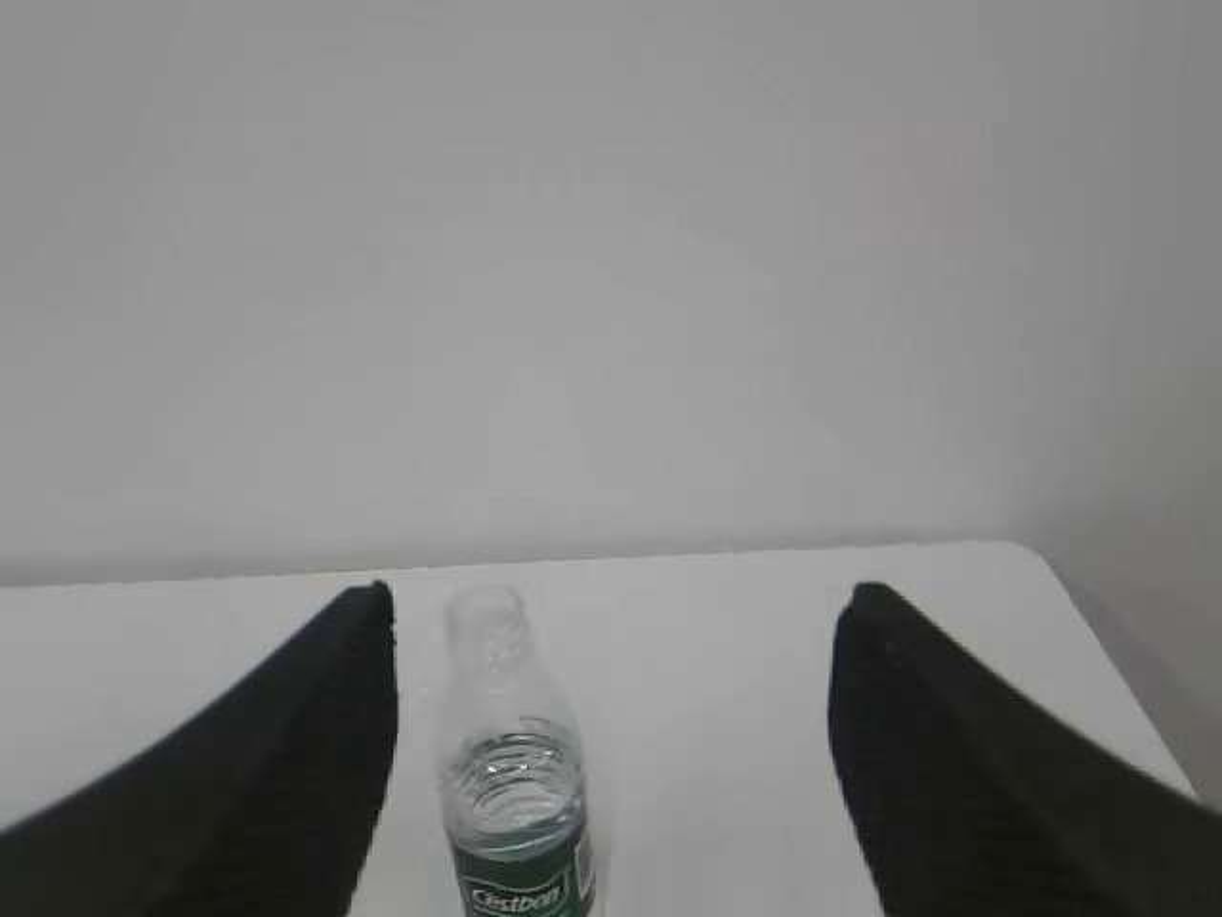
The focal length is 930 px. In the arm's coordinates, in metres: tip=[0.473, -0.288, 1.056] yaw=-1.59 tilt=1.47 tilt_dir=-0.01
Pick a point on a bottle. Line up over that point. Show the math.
Bottle: pixel (512, 784)
Going straight down, the gripper lands: below the picture
Offset right in the picture ≈ -0.049 m
Offset up in the picture ≈ 0.144 m
Picture right, in the arm's axes = (cos(yaw), sin(yaw)) = (cos(-1.59), sin(-1.59)) = (-0.019, -1.000)
Picture up, in the arm's axes = (-sin(yaw), cos(yaw)) = (1.000, -0.019)
Move = offset right × picture right + offset up × picture up = -0.049 × (-0.019, -1.000) + 0.144 × (1.000, -0.019) = (0.145, 0.046) m
Target = tip + move = (0.473, -0.288) + (0.145, 0.046) = (0.618, -0.242) m
Distance to move = √(0.145² + 0.046²) = 0.152 m
Already lined up (within 0.02 m)? 0.152 ≥ 0.02, so no
